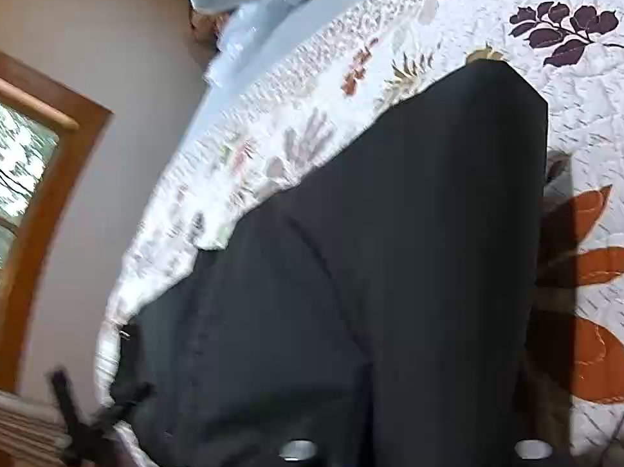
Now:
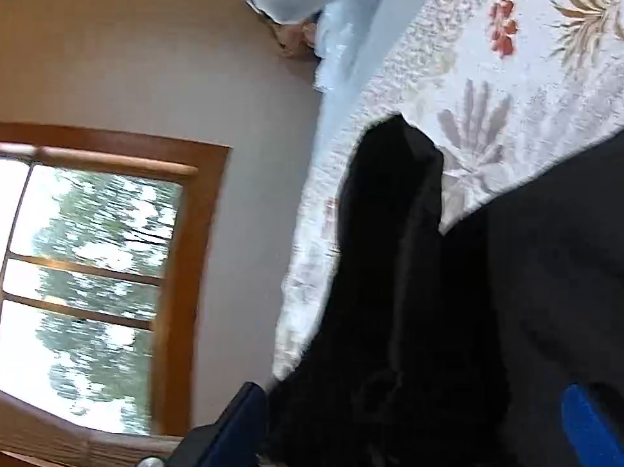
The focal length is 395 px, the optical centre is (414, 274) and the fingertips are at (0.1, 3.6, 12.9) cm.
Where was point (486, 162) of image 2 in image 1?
[300, 175]
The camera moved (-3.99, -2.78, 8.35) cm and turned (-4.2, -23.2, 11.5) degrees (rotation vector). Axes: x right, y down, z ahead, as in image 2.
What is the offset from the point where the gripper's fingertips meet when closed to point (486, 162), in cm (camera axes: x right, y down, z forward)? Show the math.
Match in image 1: (300, 175)
Lens distortion: too large to triangulate
Depth by eye ≈ 33.5 cm
Right of the camera ≈ 6.3 cm
Down from the camera ≈ -9.9 cm
From the fingertips = (right, down, depth) - fingertips = (6.3, -9.9, 33.5) - (0.1, 3.6, 12.9) = (6.2, -13.5, 20.6) cm
Between the fingers? no
